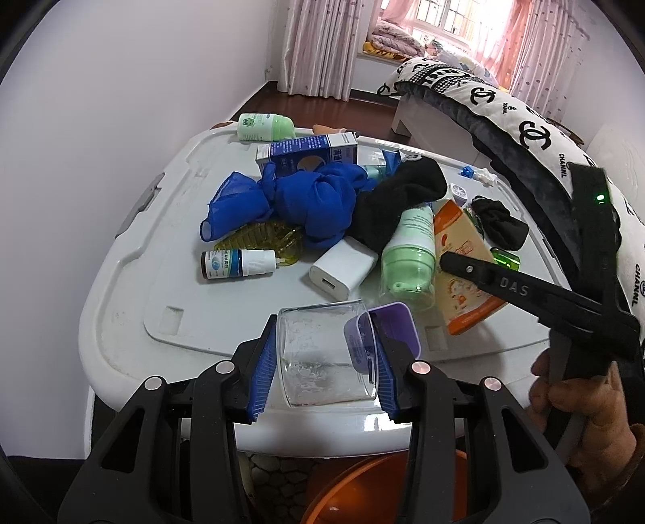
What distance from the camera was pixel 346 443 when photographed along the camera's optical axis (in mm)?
137

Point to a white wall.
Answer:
(120,100)

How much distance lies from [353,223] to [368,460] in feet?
0.793

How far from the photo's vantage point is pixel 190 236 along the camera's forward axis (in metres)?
0.228

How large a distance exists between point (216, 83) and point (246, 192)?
0.971 metres

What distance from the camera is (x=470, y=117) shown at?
0.561 meters

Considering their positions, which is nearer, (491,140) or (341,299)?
(341,299)

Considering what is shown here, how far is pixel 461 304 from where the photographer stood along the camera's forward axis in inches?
6.87

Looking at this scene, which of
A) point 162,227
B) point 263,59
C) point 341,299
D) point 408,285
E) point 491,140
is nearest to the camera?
point 408,285

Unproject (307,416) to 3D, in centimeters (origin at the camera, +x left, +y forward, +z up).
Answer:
(1.2, 14.7, -10.6)

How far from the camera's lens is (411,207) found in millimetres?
213

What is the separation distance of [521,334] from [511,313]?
0.095 feet

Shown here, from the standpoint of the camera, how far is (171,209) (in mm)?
247

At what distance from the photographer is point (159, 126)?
502 millimetres

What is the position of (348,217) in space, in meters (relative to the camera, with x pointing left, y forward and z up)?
(-0.020, 0.214, 0.038)

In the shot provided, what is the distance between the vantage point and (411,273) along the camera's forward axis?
18.4 centimetres

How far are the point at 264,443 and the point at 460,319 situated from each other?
173 mm

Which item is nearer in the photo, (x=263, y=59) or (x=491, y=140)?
(x=491, y=140)
